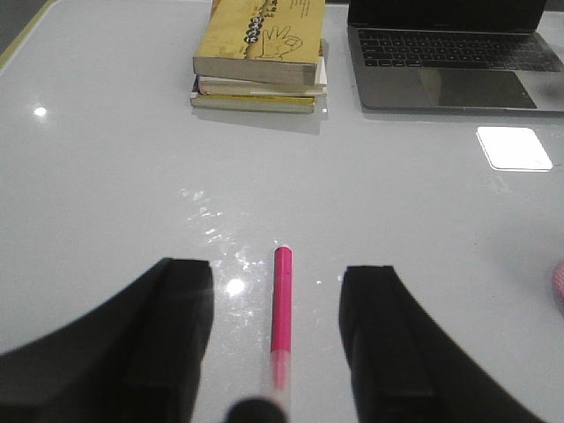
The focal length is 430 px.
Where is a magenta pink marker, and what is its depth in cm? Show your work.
Pixel: (280, 341)
Edges: (279, 403), (283, 246)
Apparent size = sqrt((283 - 279)^2 + (403 - 246)^2) = 157 px
Physical size ≈ 12.5 cm
Distance from the camera = focal length * physical size / apparent size = 430 * 12.5 / 157 = 34.2 cm
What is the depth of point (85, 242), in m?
0.399
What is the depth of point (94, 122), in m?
0.514
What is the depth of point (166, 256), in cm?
39.1
